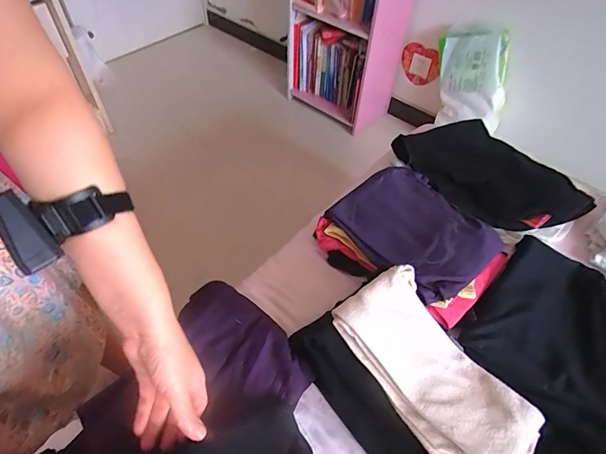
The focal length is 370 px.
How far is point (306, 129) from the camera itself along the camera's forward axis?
5.996 ft

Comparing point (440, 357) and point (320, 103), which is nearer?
point (440, 357)

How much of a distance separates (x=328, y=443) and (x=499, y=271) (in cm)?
37.8

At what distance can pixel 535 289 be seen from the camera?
57.2cm

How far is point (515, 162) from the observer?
2.386ft

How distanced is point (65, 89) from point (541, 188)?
74.2cm

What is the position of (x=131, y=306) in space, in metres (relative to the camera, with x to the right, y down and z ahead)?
(-0.165, 0.077, 0.357)

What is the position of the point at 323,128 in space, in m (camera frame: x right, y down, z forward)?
(0.099, -0.476, 1.794)

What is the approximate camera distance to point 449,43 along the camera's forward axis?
130.1 centimetres

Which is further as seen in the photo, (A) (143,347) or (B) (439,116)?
(B) (439,116)

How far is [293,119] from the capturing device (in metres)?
1.895

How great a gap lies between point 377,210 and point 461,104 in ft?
3.381

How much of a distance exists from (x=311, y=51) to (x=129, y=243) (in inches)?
66.63

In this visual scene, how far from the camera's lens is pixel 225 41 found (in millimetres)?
2443

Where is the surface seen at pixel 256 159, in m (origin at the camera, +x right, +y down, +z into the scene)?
(-0.247, -0.359, 1.959)

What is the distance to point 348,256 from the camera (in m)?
0.602

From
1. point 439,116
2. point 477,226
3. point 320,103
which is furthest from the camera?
point 320,103

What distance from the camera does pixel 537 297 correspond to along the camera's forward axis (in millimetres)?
563

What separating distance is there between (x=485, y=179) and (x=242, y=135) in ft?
4.997

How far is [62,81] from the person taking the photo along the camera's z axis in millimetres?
312

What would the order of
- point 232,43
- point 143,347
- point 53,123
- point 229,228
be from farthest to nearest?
point 232,43
point 229,228
point 143,347
point 53,123

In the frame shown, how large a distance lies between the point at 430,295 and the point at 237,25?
2.370 m

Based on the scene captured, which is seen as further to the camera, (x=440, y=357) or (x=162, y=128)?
(x=162, y=128)
